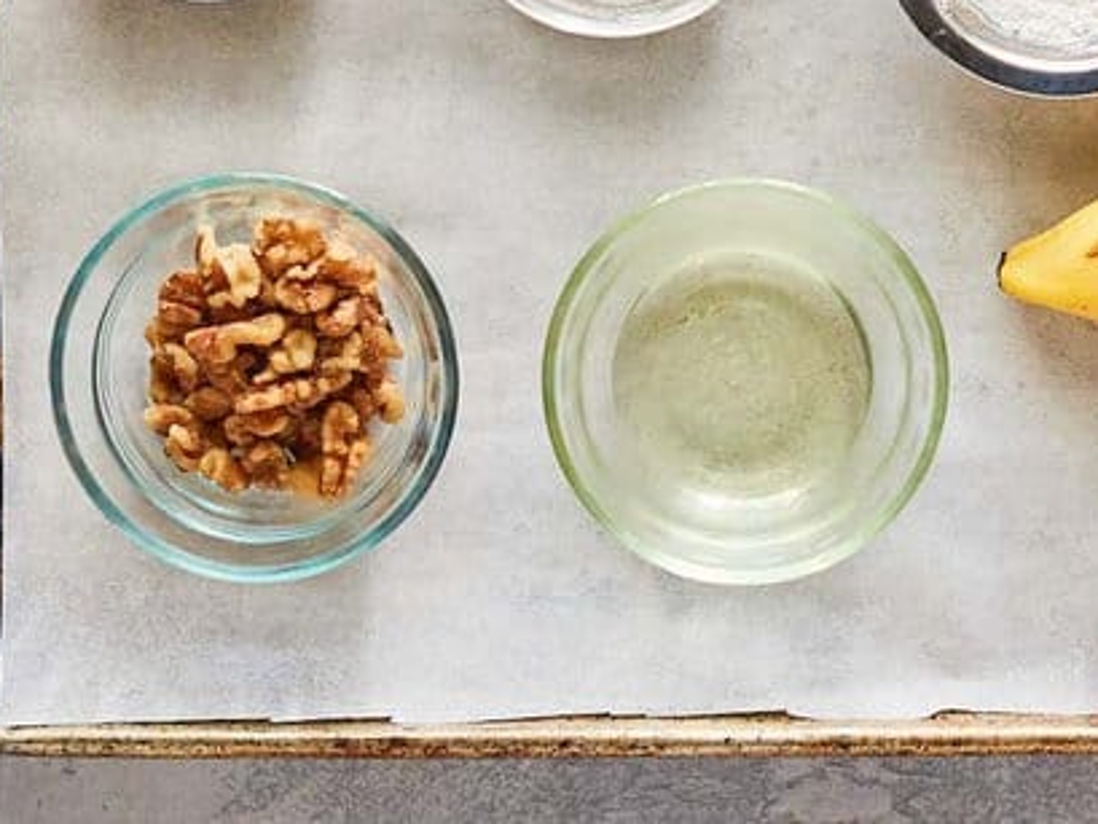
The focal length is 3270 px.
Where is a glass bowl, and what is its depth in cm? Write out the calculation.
Position in the image: (138, 449)
Opposite edges: (84, 261), (401, 519)
Size in the image = √((401 − 84)² + (519 − 261)²) = 409 px
Actual size ≈ 10.4 cm
Distance = focal length × actual size / size in the image = 3270 × 10.4 / 409 = 83.1 cm
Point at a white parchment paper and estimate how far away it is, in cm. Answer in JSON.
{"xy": [755, 106], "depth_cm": 85.2}
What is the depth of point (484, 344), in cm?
85.1
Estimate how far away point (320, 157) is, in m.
0.850
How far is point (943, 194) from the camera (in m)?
0.852
